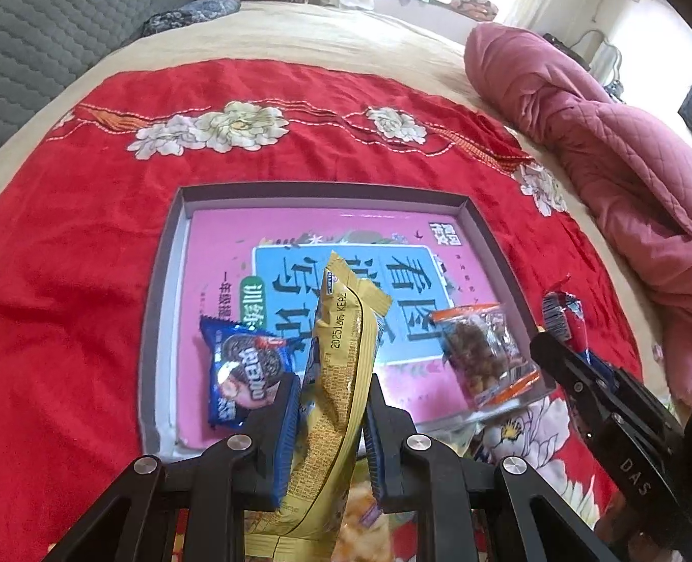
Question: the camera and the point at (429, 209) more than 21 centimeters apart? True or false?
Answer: true

